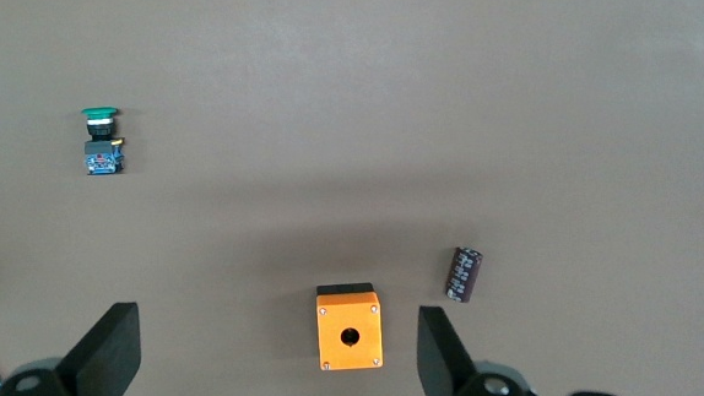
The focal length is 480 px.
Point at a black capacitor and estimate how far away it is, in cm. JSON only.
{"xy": [465, 275], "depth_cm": 58.3}
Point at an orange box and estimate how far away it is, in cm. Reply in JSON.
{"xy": [350, 329], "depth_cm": 55.6}
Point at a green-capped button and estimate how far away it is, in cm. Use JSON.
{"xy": [102, 141], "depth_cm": 55.6}
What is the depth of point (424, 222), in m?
0.597
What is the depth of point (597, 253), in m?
0.603
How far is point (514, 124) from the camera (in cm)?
58.7
